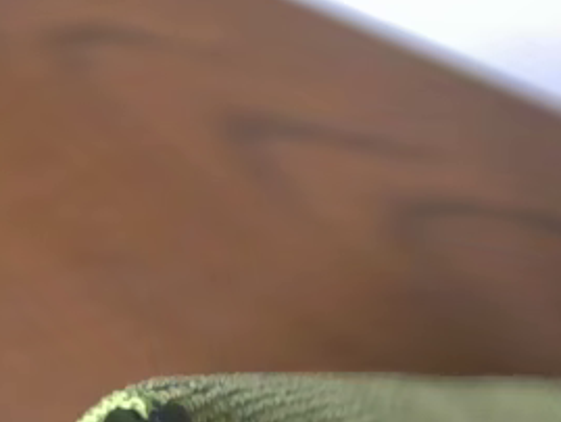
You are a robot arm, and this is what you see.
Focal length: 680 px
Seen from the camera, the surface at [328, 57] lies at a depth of 38 cm.
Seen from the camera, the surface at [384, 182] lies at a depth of 34 cm.
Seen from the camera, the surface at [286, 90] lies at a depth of 37 cm.
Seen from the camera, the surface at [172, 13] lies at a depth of 38 cm.
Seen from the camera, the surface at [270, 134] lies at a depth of 35 cm.
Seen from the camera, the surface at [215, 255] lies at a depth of 31 cm.
